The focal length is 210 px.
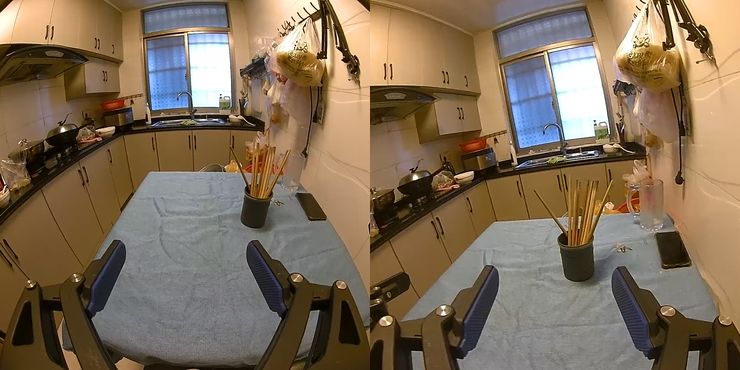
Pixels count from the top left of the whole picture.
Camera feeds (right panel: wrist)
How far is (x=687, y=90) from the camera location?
57.1 cm

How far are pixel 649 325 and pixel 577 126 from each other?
7.635 ft

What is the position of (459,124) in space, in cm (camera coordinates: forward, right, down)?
(194.6, -96.3, -63.6)

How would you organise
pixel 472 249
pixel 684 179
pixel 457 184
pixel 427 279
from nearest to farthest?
pixel 472 249 → pixel 684 179 → pixel 427 279 → pixel 457 184

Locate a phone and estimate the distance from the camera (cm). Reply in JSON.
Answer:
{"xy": [672, 249], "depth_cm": 47.4}

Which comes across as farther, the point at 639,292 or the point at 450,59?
the point at 450,59

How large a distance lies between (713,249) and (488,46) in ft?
9.126

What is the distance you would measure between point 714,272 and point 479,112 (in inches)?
100.70

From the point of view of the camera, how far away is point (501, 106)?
7.411 ft

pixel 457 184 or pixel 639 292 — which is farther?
pixel 457 184

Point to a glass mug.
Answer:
(649, 205)

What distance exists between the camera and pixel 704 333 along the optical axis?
5.9cm

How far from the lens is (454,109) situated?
1870 mm

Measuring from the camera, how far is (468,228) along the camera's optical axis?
5.182ft

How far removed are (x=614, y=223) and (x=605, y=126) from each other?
1634mm

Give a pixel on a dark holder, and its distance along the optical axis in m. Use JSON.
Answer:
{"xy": [576, 257], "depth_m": 0.429}

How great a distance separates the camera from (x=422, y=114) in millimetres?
1636

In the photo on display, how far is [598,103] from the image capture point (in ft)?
7.065

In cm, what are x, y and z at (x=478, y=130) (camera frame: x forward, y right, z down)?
(233.6, -89.3, -65.9)

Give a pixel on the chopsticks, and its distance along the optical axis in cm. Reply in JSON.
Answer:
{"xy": [579, 211], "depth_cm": 51.0}

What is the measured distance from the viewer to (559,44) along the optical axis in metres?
2.019
